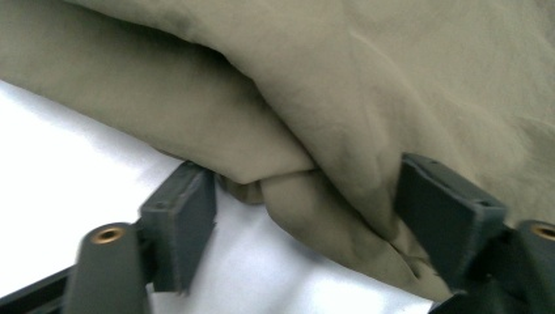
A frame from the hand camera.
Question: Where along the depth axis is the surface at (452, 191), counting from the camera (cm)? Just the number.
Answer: 7.4

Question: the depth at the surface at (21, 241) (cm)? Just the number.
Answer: 9.1

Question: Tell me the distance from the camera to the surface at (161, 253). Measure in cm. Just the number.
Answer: 6.6

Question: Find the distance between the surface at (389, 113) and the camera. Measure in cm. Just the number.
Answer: 11.9

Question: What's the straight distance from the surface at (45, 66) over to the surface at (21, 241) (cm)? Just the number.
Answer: 5.6

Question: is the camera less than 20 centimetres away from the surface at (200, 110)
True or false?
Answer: True

